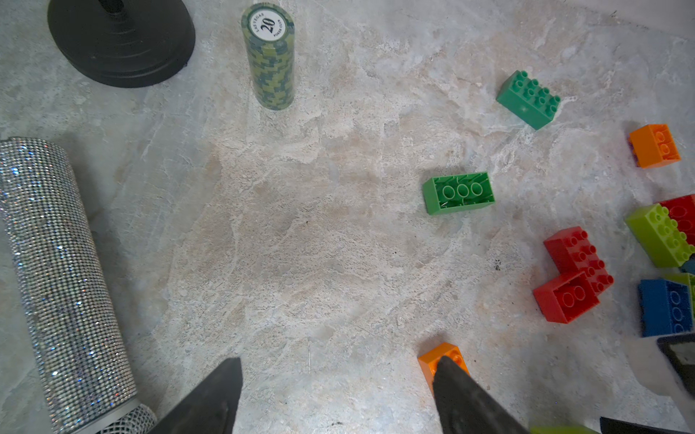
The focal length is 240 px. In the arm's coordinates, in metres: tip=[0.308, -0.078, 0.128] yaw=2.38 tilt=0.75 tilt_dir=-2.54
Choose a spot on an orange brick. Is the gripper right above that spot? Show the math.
Orange brick: at (425, 362)
Spot straight below the gripper: (312, 327)
Offset right in the image ≈ 0.095 m
Offset up in the image ≈ -0.026 m
Image right, in the arm's axes = (cos(yaw), sin(yaw)) = (cos(2.38), sin(2.38)) = (-0.724, 0.690)
Image up, in the arm's axes = (-sin(yaw), cos(yaw)) = (-0.690, -0.724)
Move = offset right × image right + offset up × image up = 0.095 × (-0.724, 0.690) + (-0.026) × (-0.690, -0.724) = (-0.051, 0.084) m
Target = tip + move = (0.308, -0.078) + (-0.051, 0.084) = (0.257, 0.006) m
Distance to move = √((-0.051)² + 0.084²) = 0.098 m
Lined up (within 0.02 m)? 0.098 ≥ 0.02, so no
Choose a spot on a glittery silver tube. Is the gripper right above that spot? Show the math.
Glittery silver tube: at (85, 374)
Spot straight below the gripper: (312, 327)
Offset right in the image ≈ -0.136 m
Offset up in the image ≈ -0.018 m
Image right, in the arm's axes = (cos(yaw), sin(yaw)) = (cos(2.38), sin(2.38)) = (-0.724, 0.690)
Image up, in the arm's axes = (-sin(yaw), cos(yaw)) = (-0.690, -0.724)
Move = offset right × image right + offset up × image up = -0.136 × (-0.724, 0.690) + (-0.018) × (-0.690, -0.724) = (0.111, -0.081) m
Target = tip + move = (0.308, -0.078) + (0.111, -0.081) = (0.419, -0.159) m
Distance to move = √(0.111² + (-0.081)²) = 0.137 m
Lined up (within 0.02 m)? 0.137 ≥ 0.02, so no
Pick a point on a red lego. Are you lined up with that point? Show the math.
Red lego: at (570, 249)
Spot straight below the gripper: (312, 327)
Offset right in the image ≈ 0.258 m
Offset up in the image ≈ 0.068 m
Image right, in the arm's axes = (cos(yaw), sin(yaw)) = (cos(2.38), sin(2.38)) = (-0.724, 0.690)
Image up, in the arm's axes = (-sin(yaw), cos(yaw)) = (-0.690, -0.724)
Move = offset right × image right + offset up × image up = 0.258 × (-0.724, 0.690) + 0.068 × (-0.690, -0.724) = (-0.234, 0.129) m
Target = tip + move = (0.308, -0.078) + (-0.234, 0.129) = (0.074, 0.051) m
Distance to move = √((-0.234)² + 0.129²) = 0.267 m
Lined up (within 0.02 m)? 0.267 ≥ 0.02, so no
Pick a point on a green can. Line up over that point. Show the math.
Green can: at (266, 20)
Spot straight below the gripper: (312, 327)
Offset right in the image ≈ -0.047 m
Offset up in the image ≈ 0.214 m
Image right, in the arm's axes = (cos(yaw), sin(yaw)) = (cos(2.38), sin(2.38)) = (-0.724, 0.690)
Image up, in the arm's axes = (-sin(yaw), cos(yaw)) = (-0.690, -0.724)
Move = offset right × image right + offset up × image up = -0.047 × (-0.724, 0.690) + 0.214 × (-0.690, -0.724) = (-0.114, -0.187) m
Target = tip + move = (0.308, -0.078) + (-0.114, -0.187) = (0.194, -0.265) m
Distance to move = √((-0.114)² + (-0.187)²) = 0.219 m
Lined up before the move (within 0.02 m)? 0.219 ≥ 0.02, so no
